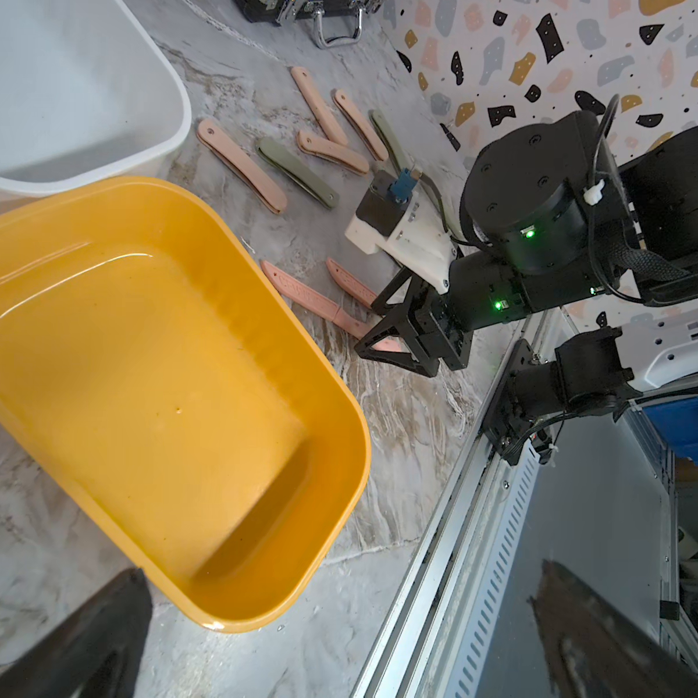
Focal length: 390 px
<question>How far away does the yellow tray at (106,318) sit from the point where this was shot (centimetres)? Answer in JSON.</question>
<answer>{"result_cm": 26.1}</answer>
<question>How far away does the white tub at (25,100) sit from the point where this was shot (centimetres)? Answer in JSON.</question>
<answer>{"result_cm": 26.9}</answer>
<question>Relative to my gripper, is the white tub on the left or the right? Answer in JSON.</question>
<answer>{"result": "left"}</answer>
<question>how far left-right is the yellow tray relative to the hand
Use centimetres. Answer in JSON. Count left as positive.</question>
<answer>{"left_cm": 15.7}</answer>
